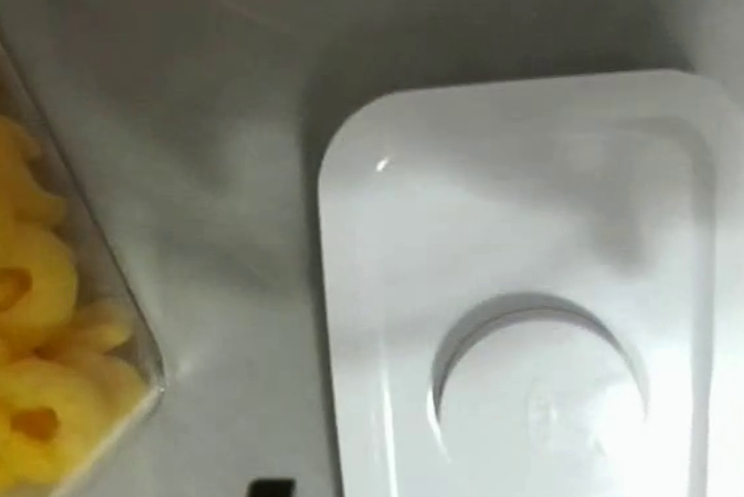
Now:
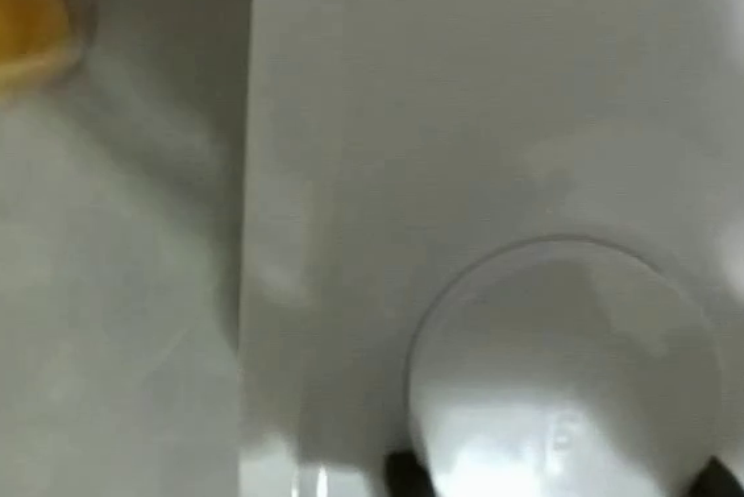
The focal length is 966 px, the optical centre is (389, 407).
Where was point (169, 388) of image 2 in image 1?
out of view
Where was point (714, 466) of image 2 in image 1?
moved
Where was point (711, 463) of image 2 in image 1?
moved
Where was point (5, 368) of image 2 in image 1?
out of view
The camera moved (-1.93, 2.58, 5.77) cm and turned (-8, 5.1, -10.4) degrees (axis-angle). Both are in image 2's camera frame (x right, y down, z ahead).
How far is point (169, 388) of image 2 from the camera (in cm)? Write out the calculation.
In image 1: out of view, so can't triangulate
Estimated depth ≈ 27.4 cm
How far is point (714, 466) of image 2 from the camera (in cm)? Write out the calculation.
In image 1: it moved, so can't triangulate
Estimated depth ≈ 16.0 cm
